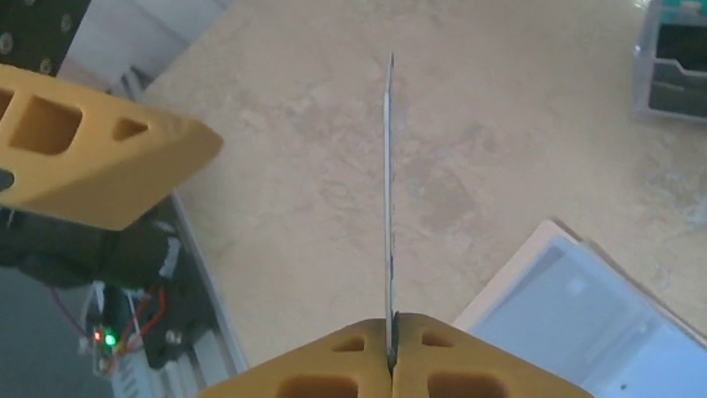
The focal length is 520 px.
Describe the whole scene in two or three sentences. A pair of yellow-orange gripper fingers holds a thin, flat object seen edge-on above a mottled beige surface. A pale, translucent flat item lies at the lower right, and part of a clear case with dark contents shows at the upper right. On the left are another yellow-orange part, some wires and small glowing lights.
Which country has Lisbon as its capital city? Lisbon is the capital of Portugal.
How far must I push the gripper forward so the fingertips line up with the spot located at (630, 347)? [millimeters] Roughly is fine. 134 mm
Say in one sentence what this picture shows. A yellow-orange gripper is holding a thin flat item over a beige surface, with other items and some electronics around it.
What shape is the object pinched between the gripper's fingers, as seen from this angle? Long, thin and nearly straight
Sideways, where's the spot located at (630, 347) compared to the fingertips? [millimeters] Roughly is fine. right: 128 mm
